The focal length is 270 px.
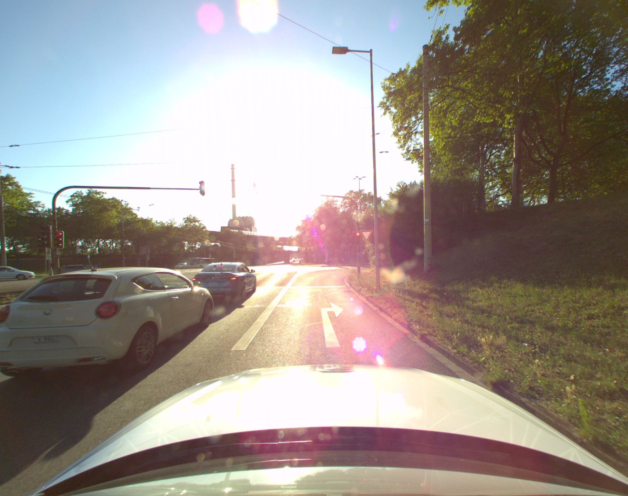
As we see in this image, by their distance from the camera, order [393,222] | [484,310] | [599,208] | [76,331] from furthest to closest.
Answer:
[393,222] > [599,208] > [484,310] > [76,331]

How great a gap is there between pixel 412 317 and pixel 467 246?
10.8m

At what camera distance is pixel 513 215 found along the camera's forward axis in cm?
1600

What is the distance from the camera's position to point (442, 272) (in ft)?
38.3

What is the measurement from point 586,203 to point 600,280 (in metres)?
8.96

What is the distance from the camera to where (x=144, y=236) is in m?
70.5

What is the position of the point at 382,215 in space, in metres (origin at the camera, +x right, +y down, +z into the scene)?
(4.81, -2.19, 18.99)

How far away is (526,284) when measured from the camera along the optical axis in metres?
6.91

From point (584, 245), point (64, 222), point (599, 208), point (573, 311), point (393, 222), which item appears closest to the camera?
point (573, 311)

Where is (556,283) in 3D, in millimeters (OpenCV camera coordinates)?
(5992, 873, 6408)

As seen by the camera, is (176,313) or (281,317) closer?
(176,313)

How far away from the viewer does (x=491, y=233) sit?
15.0m

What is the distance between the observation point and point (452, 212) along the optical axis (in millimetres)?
15697

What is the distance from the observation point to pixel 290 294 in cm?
1194

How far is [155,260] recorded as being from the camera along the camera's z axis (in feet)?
268

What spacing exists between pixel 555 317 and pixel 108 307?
733 centimetres

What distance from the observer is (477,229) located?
683 inches

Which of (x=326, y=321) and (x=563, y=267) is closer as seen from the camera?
(x=326, y=321)

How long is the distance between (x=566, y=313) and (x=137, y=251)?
8092 cm

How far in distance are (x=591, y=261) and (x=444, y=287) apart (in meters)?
3.83

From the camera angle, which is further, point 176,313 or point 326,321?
point 326,321

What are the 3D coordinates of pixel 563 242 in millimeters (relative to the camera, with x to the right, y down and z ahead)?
(8953, -209, 9399)

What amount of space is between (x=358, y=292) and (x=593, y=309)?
806cm
